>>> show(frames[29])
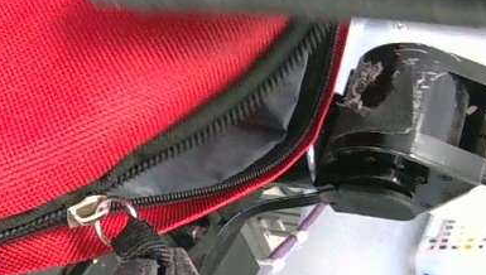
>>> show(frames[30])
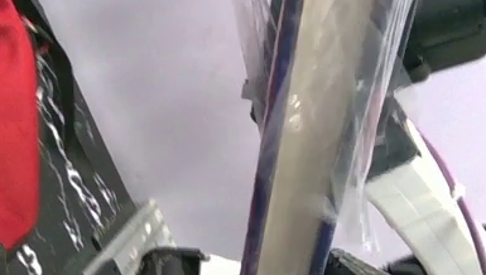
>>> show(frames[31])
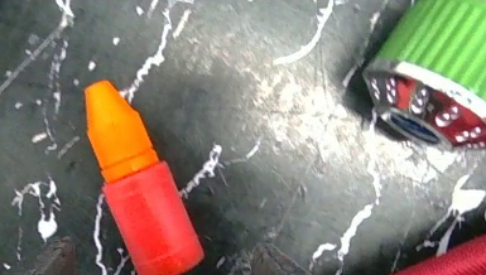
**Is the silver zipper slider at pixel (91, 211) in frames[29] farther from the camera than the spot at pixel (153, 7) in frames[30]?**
No.

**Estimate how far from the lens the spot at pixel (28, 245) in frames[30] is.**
54.2 centimeters.

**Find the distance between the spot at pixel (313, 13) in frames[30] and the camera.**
9.7 centimeters.

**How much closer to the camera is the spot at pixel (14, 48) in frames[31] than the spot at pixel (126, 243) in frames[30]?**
57.8 centimeters.

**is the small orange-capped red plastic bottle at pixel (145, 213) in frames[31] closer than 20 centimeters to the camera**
Yes.

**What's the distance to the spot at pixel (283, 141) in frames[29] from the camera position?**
17.1 centimeters.

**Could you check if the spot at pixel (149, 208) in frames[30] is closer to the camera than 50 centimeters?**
No.

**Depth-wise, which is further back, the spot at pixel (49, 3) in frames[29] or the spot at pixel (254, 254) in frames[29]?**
The spot at pixel (254, 254) in frames[29].

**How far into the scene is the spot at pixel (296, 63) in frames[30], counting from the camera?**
10.1 centimeters.

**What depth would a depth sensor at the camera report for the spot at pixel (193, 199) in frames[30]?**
85.1 centimeters.

